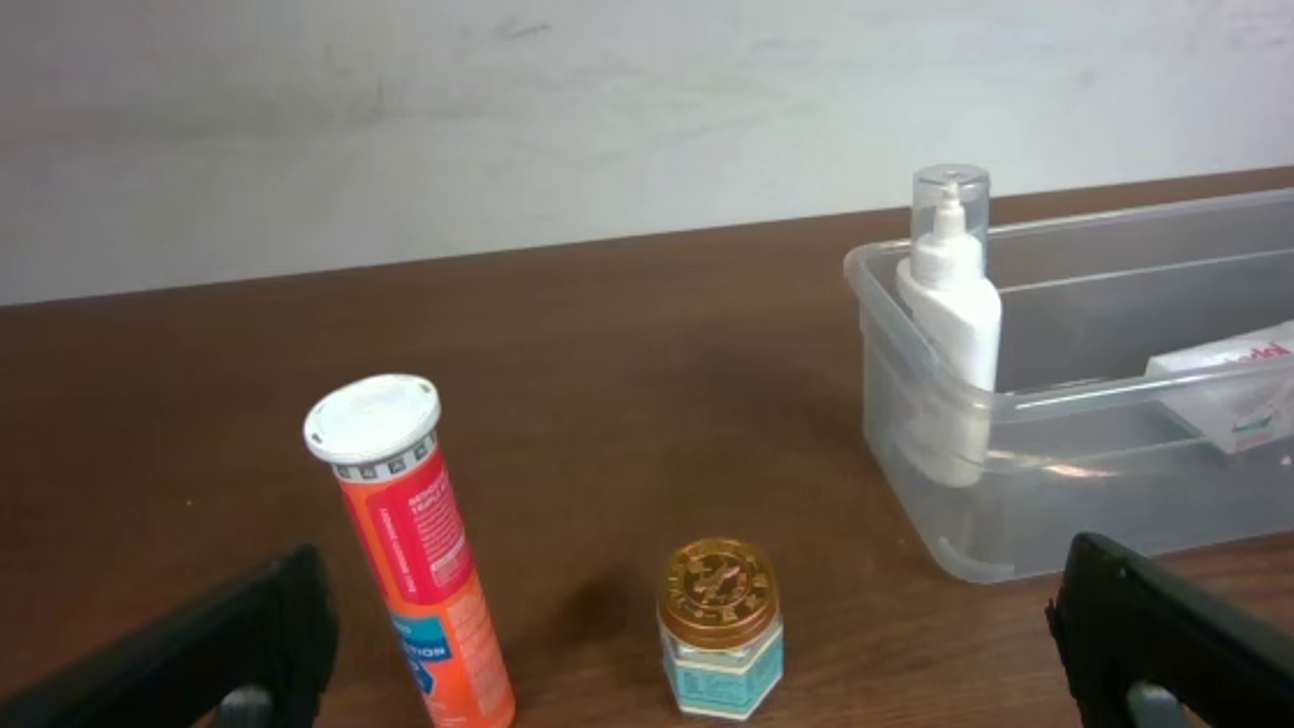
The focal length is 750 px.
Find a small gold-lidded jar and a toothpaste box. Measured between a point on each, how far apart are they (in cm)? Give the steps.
Small gold-lidded jar: pixel (717, 590), depth ≈ 24.3 cm
Toothpaste box: pixel (1246, 412), depth ≈ 25.7 cm
Offset across the image ≈ 19.2 cm
Depth offset = 25.7 - 24.3 = 1.4 cm
Total distance = sqrt(offset across the image^2 + depth offset^2) = sqrt(19.2^2 + 1.4^2) = 19.3 cm
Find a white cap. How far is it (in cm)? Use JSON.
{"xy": [373, 417], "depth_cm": 19.7}
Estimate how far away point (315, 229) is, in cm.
59.4
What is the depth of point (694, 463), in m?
0.38
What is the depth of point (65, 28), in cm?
50.7
